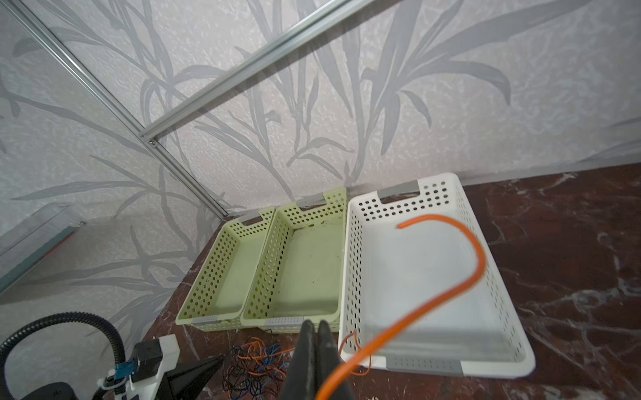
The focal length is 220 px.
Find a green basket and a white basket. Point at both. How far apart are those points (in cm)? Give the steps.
Green basket: at (214, 302), depth ≈ 61.0 cm
White basket: at (404, 265), depth ≈ 42.7 cm
Offset across the image ≈ 46.2 cm
Depth offset = 61.0 − 42.7 = 18.3 cm
Total distance = √(offset across the image² + depth offset²) = √(46.2² + 18.3²) = 49.7 cm
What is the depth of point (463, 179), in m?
0.514
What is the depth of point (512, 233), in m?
0.376
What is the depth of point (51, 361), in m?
0.569
